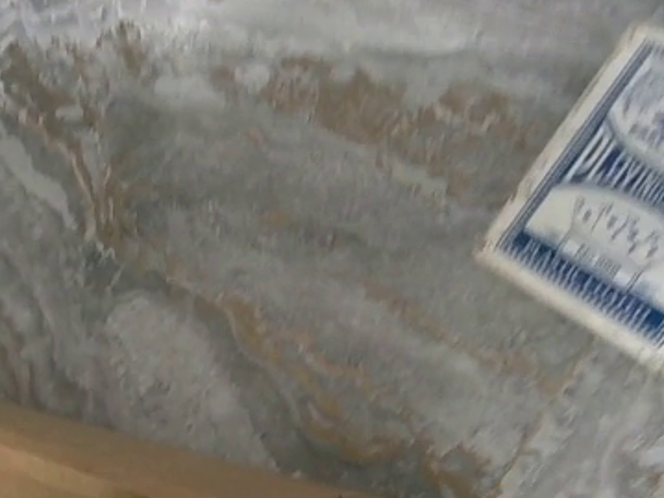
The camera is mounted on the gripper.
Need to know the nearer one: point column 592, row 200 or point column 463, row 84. point column 592, row 200
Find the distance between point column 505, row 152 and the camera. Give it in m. roughly 0.262 metres
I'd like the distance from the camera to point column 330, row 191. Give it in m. roughly 0.279 metres
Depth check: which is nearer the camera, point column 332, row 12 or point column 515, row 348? point column 515, row 348
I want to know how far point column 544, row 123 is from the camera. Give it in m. roughly 0.261 metres
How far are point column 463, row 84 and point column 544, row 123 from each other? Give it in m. roughly 0.033 metres
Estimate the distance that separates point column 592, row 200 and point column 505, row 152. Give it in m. roughly 0.042 metres
